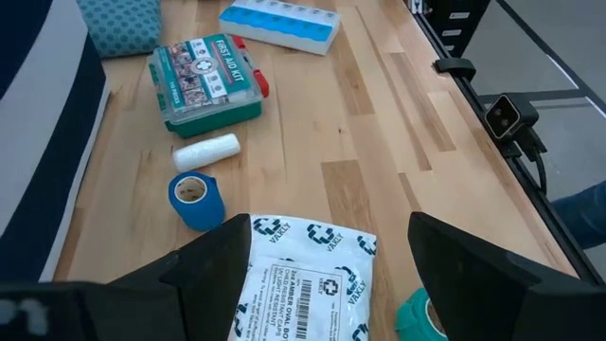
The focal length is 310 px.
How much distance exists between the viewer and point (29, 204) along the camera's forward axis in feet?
0.828

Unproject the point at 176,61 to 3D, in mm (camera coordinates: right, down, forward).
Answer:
(-171, -150, 406)

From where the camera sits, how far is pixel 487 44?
1983mm

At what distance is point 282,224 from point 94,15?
453 millimetres

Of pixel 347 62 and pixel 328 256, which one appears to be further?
pixel 347 62

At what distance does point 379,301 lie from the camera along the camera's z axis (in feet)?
0.929

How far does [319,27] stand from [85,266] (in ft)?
1.462

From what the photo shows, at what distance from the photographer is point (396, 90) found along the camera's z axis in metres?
0.455

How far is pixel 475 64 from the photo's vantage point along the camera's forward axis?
1846 mm

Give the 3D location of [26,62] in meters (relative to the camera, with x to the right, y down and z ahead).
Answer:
(-0.222, -0.089, 0.242)

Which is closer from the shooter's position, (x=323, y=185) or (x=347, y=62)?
(x=323, y=185)

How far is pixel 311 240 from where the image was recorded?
0.267 meters

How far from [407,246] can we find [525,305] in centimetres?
26.9

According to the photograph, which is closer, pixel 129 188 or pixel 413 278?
pixel 413 278

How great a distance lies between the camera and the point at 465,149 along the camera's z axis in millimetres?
392

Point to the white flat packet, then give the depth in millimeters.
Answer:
(303,275), 248 millimeters

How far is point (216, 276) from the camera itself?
0.074 meters

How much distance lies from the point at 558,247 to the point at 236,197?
1.136ft
